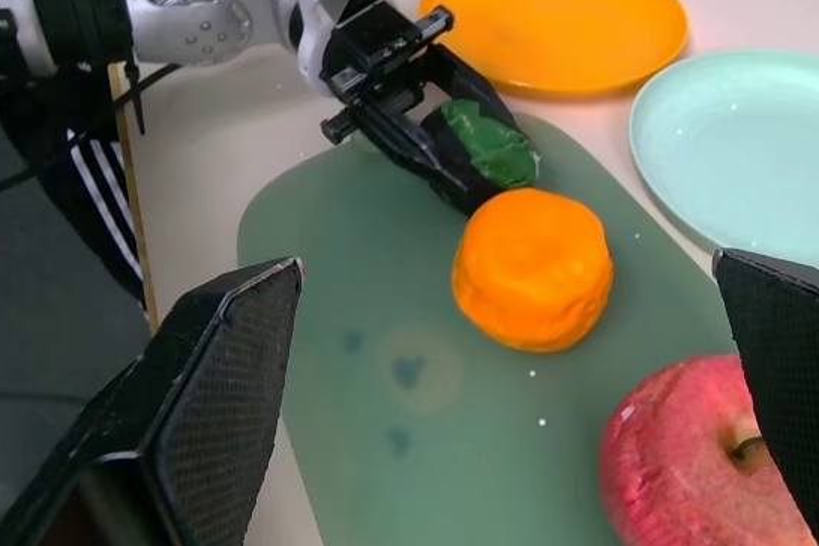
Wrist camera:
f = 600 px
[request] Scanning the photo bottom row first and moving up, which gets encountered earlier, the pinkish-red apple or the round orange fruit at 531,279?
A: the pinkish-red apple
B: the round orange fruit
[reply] A
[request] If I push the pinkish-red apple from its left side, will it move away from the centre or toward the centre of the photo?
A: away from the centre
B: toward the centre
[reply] A
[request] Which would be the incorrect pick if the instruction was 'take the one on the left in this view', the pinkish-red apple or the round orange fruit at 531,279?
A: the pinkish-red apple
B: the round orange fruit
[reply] A
